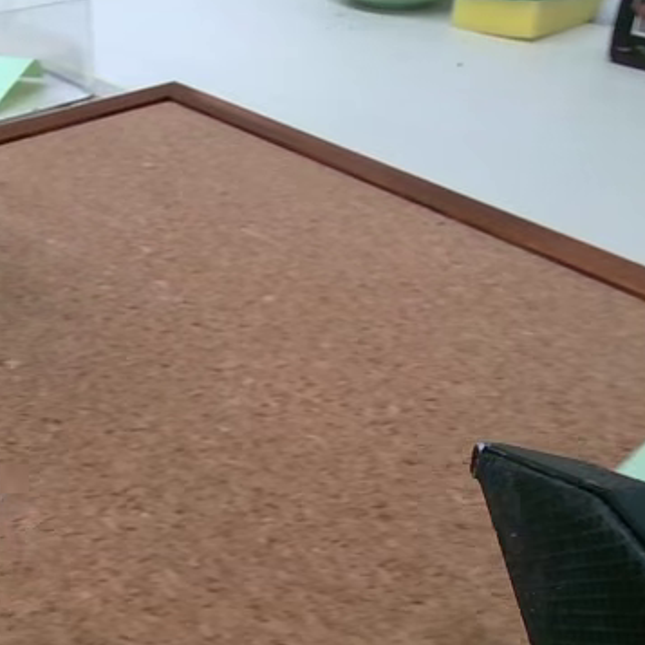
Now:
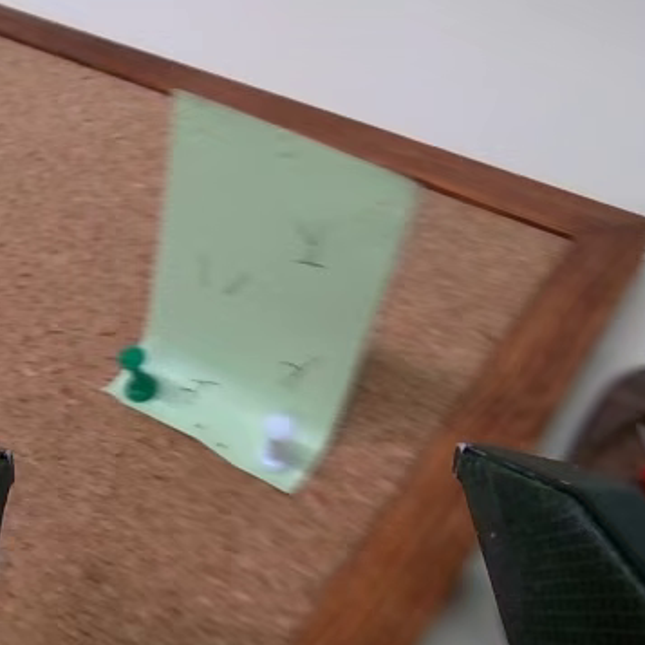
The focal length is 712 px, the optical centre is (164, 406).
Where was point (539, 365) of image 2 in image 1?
out of view
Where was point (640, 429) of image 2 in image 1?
out of view
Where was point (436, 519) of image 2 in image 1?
out of view
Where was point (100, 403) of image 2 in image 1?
hidden
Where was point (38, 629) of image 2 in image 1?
out of view
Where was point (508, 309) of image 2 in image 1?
out of view
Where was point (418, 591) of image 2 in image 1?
out of view
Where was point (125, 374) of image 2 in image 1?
hidden
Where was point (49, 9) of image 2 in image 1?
[384, 158]
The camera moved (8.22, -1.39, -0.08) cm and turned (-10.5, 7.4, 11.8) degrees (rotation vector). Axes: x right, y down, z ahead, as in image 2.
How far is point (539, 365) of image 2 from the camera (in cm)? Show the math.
In image 1: out of view, so can't triangulate
Estimated depth ≈ 16.9 cm
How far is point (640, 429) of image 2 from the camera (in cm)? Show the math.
In image 1: out of view, so can't triangulate
Estimated depth ≈ 15.9 cm
